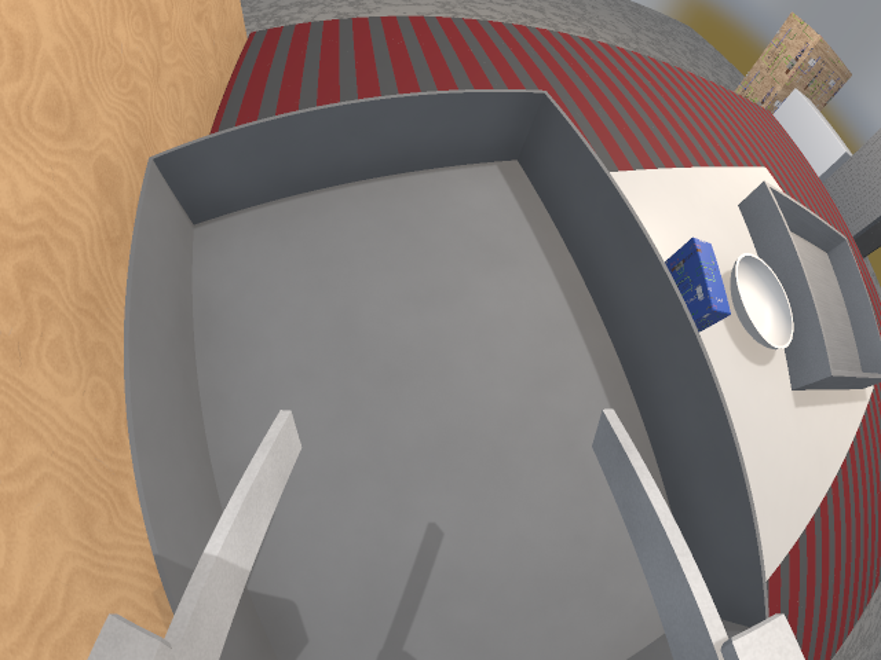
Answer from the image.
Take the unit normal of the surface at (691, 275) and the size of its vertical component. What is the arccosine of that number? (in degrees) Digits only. 90
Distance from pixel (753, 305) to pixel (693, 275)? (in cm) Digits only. 12.7
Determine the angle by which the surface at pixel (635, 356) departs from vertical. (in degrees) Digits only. 0
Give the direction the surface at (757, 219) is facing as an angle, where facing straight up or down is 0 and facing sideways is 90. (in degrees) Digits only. 90
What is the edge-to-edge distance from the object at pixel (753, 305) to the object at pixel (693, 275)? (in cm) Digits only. 4.3
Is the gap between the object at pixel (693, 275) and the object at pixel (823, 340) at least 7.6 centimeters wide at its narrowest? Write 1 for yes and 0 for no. 1
